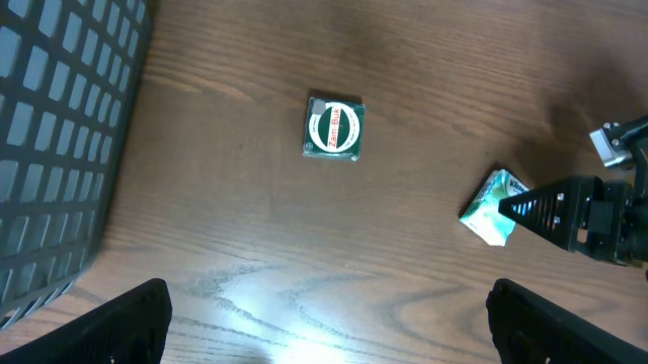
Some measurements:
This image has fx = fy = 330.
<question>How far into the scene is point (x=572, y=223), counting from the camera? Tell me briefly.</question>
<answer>27.3 cm, roughly.</answer>
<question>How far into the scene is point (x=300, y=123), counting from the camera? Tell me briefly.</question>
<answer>38.3 cm, roughly.</answer>
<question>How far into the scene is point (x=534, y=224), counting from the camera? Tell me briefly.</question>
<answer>31.3 cm, roughly.</answer>
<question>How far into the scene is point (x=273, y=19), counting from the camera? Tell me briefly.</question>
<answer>38.9 cm, roughly.</answer>
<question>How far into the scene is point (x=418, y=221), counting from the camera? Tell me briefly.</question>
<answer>38.9 cm, roughly.</answer>
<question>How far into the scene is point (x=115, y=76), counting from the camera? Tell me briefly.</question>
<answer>30.1 cm, roughly.</answer>
